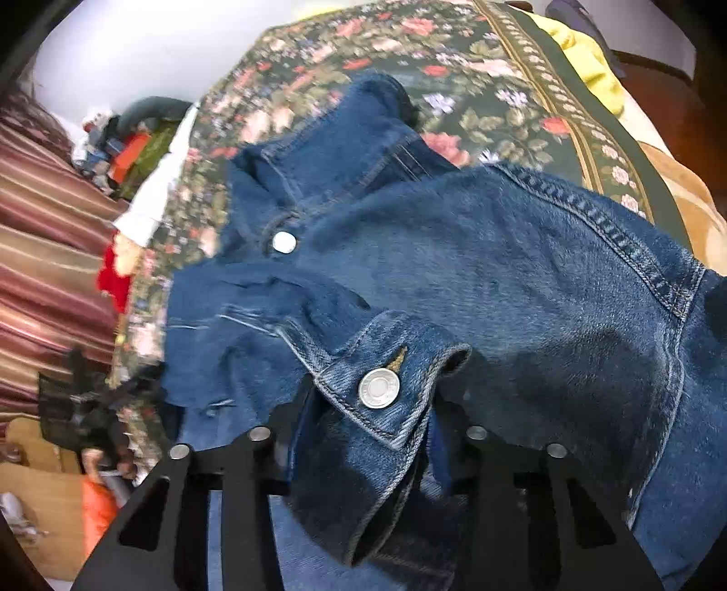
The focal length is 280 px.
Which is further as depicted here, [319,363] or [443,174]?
[443,174]

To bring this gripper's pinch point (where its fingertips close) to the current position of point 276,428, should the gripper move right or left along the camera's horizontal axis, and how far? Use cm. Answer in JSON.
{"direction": "left", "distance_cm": 3.0}

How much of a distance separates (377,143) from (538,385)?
15.5 cm

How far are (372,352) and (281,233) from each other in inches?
6.12

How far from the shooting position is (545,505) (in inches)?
1.83

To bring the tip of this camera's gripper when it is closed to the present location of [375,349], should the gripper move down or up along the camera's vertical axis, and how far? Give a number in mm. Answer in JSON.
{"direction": "up", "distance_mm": 20}

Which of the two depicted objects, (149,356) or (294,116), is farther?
(149,356)

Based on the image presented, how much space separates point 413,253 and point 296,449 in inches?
4.37

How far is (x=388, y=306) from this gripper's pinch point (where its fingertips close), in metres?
0.041

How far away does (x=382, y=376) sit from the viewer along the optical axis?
0.100 meters

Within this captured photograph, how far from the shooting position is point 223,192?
31.5 centimetres

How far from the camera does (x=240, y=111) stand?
0.406 m

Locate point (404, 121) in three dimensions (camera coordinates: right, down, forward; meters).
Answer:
(0.025, -0.121, 0.153)

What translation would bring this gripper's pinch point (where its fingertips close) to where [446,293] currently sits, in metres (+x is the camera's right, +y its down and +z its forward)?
(0.038, -0.042, 0.002)

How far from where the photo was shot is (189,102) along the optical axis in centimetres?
103.2

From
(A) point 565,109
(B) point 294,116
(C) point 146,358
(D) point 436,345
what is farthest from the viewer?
(C) point 146,358

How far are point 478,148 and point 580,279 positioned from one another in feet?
0.335

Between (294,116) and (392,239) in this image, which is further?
(294,116)

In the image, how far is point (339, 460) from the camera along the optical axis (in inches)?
3.93

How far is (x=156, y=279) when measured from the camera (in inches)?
15.39

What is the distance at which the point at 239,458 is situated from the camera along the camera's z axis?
0.213ft

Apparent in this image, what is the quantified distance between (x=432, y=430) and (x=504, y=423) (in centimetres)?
3.8

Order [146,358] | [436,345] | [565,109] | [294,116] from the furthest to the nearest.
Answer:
[146,358] > [294,116] > [565,109] > [436,345]

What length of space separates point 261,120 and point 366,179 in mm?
206

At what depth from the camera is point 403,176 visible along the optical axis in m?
0.146

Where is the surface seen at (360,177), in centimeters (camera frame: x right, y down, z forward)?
(-0.4, -8.2, 16.5)

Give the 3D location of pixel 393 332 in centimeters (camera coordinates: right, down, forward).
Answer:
(1.0, 1.0, 10.8)
